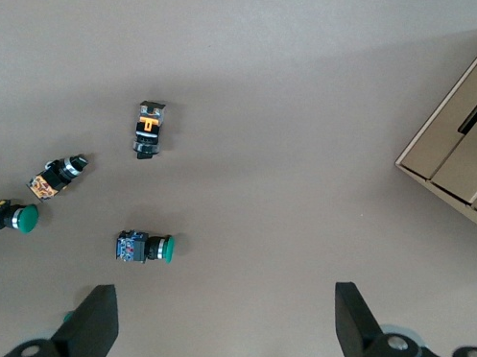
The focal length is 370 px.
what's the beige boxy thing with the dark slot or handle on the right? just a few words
looks like a cabinet or box

How big is the sideways gap from the hand to the green-capped push-buttons near (144, 249), and which way?
left by 13.9 cm

Report the distance the green-capped push-buttons near (144, 249) lies ahead of the fingertips along the gripper's heading.
35.8 cm

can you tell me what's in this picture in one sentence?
a few small, mostly black parts lie scattered on a plain grey surface, with a beige boxy piece at the right and dark gripper fingers along the bottom.

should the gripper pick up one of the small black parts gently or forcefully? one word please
gently

